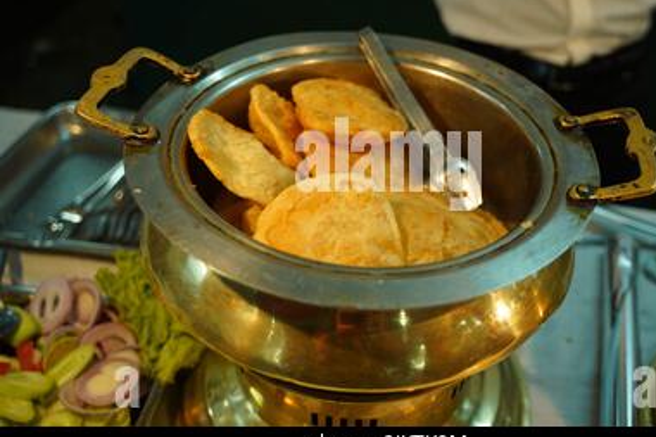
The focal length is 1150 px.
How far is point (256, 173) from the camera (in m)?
0.937
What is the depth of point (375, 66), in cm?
99.1
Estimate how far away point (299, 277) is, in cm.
78.4
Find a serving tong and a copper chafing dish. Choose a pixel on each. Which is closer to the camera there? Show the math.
Serving tong: at (422, 123), depth ≈ 97.0 cm
Copper chafing dish: at (342, 297), depth ≈ 77.4 cm
Comparison: 77.4 < 97.0
Answer: copper chafing dish
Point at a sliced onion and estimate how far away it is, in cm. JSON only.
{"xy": [109, 337], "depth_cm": 104.0}
